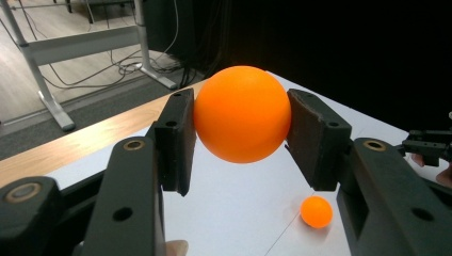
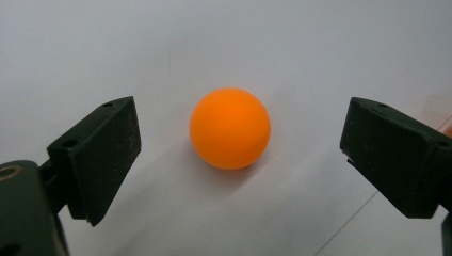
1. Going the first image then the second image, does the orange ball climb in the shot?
yes
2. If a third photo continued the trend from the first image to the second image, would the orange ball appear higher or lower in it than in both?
higher
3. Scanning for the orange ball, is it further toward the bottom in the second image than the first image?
no
